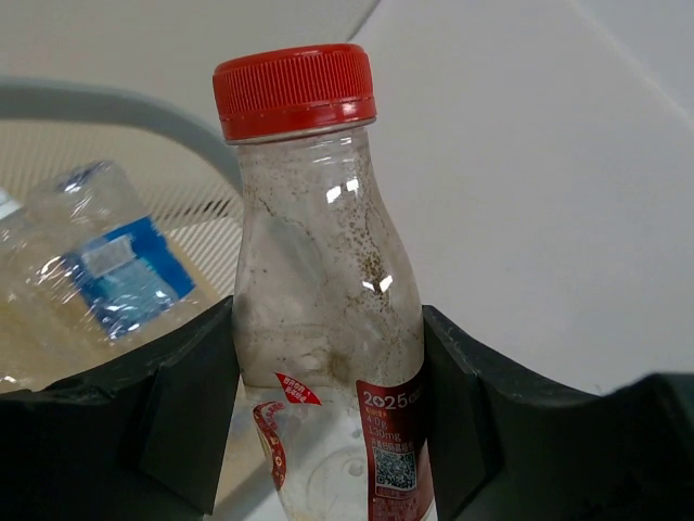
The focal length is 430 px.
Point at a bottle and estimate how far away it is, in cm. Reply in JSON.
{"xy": [329, 335], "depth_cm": 10.8}
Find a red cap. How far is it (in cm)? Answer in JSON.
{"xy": [295, 89], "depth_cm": 9.4}
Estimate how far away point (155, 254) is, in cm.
28.2
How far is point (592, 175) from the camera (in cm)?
47.3
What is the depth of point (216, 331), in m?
0.116
